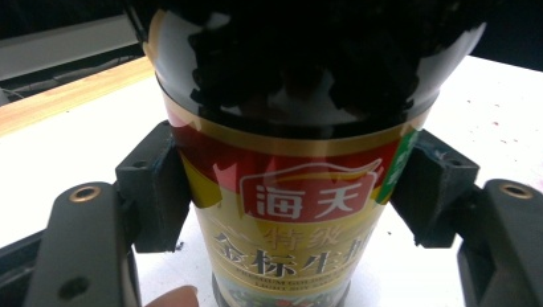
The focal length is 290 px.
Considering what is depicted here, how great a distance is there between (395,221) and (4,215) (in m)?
0.257

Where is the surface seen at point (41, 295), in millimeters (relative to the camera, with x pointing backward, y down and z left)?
(-44, 22, 36)

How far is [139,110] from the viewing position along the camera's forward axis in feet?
0.914

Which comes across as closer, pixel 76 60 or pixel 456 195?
pixel 456 195

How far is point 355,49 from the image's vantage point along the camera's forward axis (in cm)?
3.8

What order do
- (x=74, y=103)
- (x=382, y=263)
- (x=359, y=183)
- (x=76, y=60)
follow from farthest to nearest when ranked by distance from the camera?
(x=76, y=60) → (x=74, y=103) → (x=382, y=263) → (x=359, y=183)

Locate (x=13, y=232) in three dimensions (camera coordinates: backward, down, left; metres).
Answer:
(-0.178, 0.049, 0.161)

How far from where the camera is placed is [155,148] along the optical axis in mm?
79

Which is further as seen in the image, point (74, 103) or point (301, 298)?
point (74, 103)

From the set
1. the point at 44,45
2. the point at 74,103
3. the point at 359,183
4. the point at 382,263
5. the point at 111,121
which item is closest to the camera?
the point at 359,183

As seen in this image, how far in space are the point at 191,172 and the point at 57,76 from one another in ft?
5.979

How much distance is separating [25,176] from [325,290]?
0.785 ft

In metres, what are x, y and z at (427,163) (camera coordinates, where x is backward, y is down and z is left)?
(-0.079, 0.003, -0.043)

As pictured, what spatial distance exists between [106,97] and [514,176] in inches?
14.65

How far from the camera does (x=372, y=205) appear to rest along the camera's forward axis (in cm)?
6.5

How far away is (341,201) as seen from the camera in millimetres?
58

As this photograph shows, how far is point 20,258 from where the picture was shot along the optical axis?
6.1cm

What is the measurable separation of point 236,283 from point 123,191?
42 mm

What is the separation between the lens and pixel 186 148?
0.062 m

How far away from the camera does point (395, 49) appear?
40mm

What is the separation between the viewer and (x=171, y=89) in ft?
0.174

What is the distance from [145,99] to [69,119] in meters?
0.069
